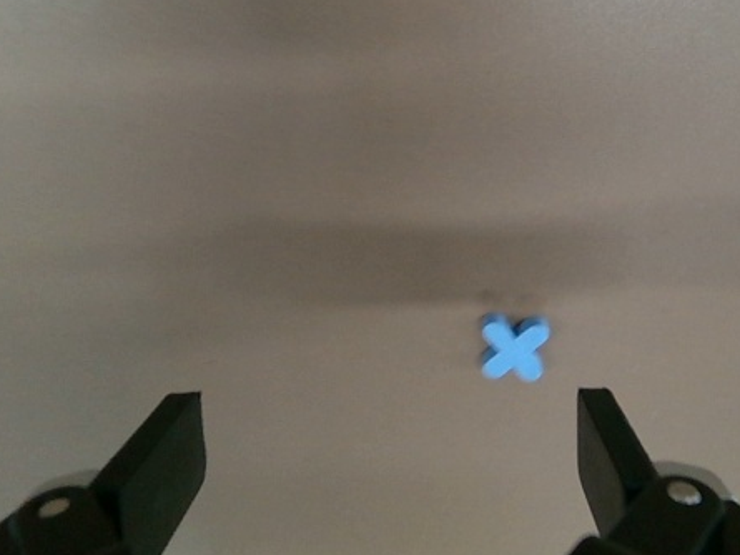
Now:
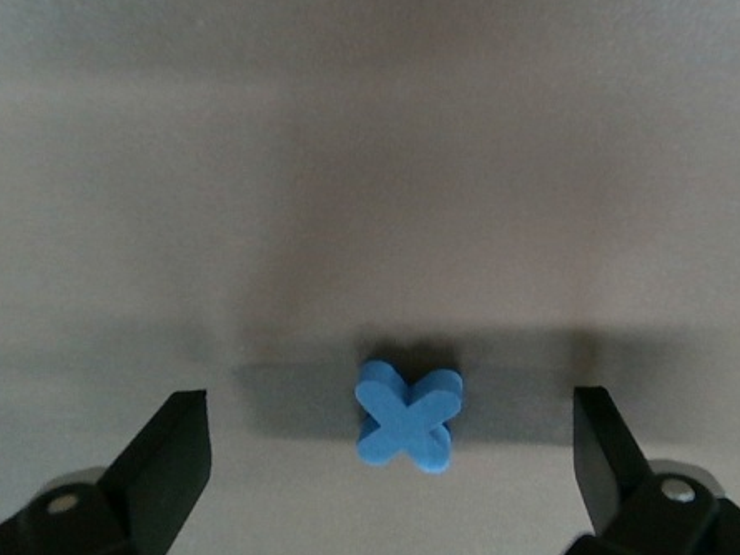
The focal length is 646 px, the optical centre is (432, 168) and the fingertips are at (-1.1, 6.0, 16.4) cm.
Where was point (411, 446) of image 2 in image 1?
[518, 363]
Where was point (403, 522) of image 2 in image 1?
[511, 416]
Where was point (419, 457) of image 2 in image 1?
[524, 369]
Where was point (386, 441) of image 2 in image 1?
[502, 361]
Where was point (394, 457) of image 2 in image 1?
[505, 374]
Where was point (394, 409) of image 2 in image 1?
[506, 341]
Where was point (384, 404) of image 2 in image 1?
[500, 339]
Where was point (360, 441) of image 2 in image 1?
[486, 362]
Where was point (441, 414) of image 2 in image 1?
[536, 341]
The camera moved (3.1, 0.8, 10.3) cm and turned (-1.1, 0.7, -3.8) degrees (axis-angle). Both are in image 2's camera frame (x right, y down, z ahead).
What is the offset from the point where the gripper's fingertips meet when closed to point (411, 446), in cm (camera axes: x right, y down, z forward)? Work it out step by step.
In image 1: (518, 363)
Lens distortion: small
With the camera's turn undone = (518, 363) rotated by (1.1, -0.7, 3.8) degrees = (497, 354)
Shift in y = 354 - 446 = -92 px
Pixels from centre = 354 - 168 = 186 px
Depth = (focal length * move down - pixels from centre * move ahead) / shift = (646 * 0.8 - 186 * 10.3) / (-92) = (516.8 - 1915.8) / (-92) = -1399 / (-92) = 15.2 cm
Right of the camera = (x - centre x) * depth / focal length = (411 - 432) * 15.2 / 646 = -0.5 cm
Down from the camera = (y - centre y) * depth / focal length = (446 - 168) * 15.2 / 646 = 6.5 cm
Offset = (right, down, depth) - fingertips = (-0.5, 6.5, 15.2) - (-1.1, 6.0, 16.4) = (0.6, 0.5, -1.2) cm
Is that point where the fingertips would close? yes
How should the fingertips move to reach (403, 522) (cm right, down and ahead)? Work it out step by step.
In image 1: (511, 416)
Lens distortion: small
With the camera's turn undone = (511, 416) rotated by (1.1, -0.7, 3.8) degrees = (486, 406)
Shift in y = 406 - 522 = -116 px
Pixels from centre = 406 - 168 = 238 px
Depth = (focal length * move down - pixels from centre * move ahead) / shift = (646 * 0.8 - 238 * 10.3) / (-116) = (516.8 - 2451.4) / (-116) = -1934.6 / (-116) = 16.7 cm
Right of the camera = (x - centre x) * depth / focal length = (403 - 432) * 16.7 / 646 = -0.7 cm
Down from the camera = (y - centre y) * depth / focal length = (522 - 168) * 16.7 / 646 = 9.2 cm
Offset = (right, down, depth) - fingertips = (-0.7, 9.2, 16.7) - (-1.1, 6.0, 16.4) = (0.4, 3.2, 0.3) cm
Is that point where the fingertips would close? no
